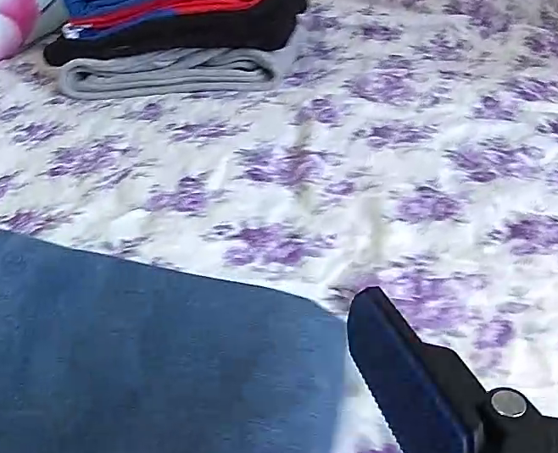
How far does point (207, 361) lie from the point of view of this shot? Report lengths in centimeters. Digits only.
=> 17.8
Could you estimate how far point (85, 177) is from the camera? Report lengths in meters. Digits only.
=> 0.369
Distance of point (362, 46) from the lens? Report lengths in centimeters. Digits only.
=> 59.2
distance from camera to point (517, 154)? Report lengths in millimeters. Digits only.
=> 364
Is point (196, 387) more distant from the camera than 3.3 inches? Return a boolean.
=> True
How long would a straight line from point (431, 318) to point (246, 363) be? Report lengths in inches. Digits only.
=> 4.0
